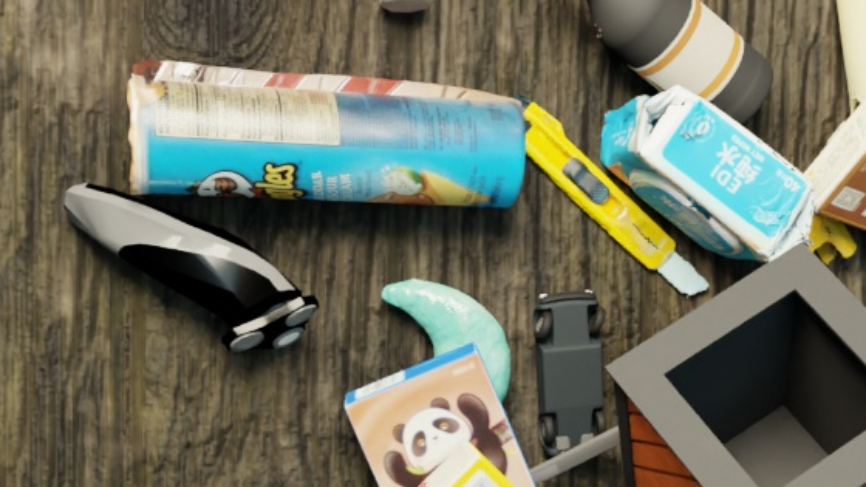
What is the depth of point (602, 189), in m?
0.92
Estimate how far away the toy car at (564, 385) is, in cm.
91.1
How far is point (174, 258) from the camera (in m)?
0.81
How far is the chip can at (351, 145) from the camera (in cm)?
84.8
